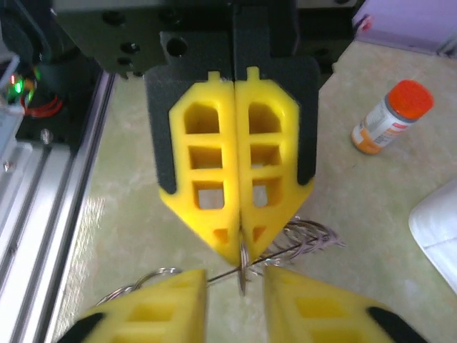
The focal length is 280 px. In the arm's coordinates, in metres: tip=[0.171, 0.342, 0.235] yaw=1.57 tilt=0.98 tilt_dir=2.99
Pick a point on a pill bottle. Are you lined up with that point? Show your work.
Pill bottle: at (408, 101)
Spot straight below the gripper: (187, 317)
Error right in the image: about 0.250 m
Error up in the image: about 0.231 m
Image right, in the arm's axes = (cos(yaw), sin(yaw)) = (cos(1.57), sin(1.57)) = (0.001, 1.000)
Image up, in the arm's axes = (-sin(yaw), cos(yaw)) = (-1.000, 0.001)
Move = error right * image right + error up * image up = 0.250 * (0.001, 1.000) + 0.231 * (-1.000, 0.001) = (-0.231, 0.250) m
Goal = tip + move = (0.171, 0.342) + (-0.231, 0.250) = (-0.060, 0.592) m
Distance to move = sqrt((-0.231)^2 + 0.250^2) = 0.340 m
Lined up (within 0.02 m)? 0.340 >= 0.02, so no
